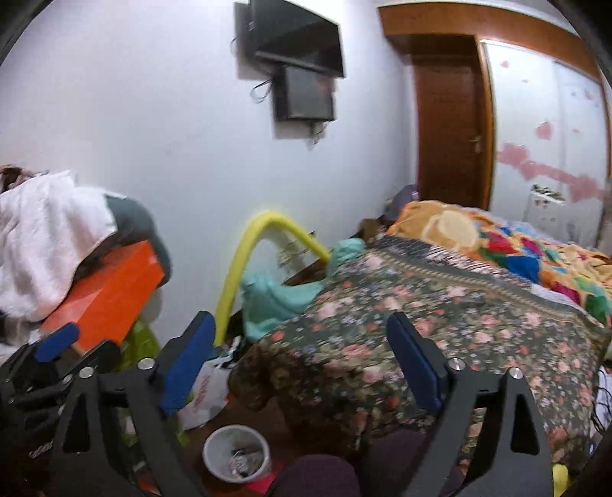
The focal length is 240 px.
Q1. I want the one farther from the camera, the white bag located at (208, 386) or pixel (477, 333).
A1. the white bag located at (208, 386)

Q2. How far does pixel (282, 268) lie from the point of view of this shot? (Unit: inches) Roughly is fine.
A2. approx. 52 inches

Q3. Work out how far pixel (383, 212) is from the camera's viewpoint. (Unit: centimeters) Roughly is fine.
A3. approx. 225 centimeters

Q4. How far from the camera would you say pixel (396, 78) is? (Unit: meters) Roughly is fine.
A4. approx. 1.88 meters

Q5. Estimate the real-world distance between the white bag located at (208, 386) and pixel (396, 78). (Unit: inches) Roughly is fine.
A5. approx. 117 inches

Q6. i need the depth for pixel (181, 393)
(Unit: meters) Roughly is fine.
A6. approx. 0.08 meters

